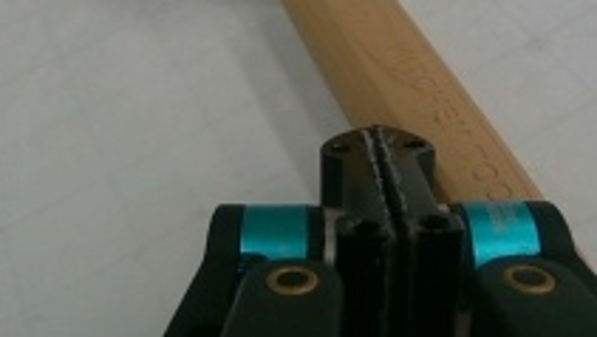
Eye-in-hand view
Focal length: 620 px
Query: Depth estimate for the point at (106, 227), please. Use a full sentence.
Result: In this image, the depth of the point at (106, 227) is roughly 4.8 inches.
Query: How far is the point at (26, 126) located from the point at (12, 191)? Use a full sentence.
Result: As the crow flies, the point at (26, 126) to the point at (12, 191) is 0.7 inches.
Query: What is the depth value of the point at (287, 227)? Use a full sentence.
Result: Seen from the camera, the point at (287, 227) lies at a depth of 3.2 inches.
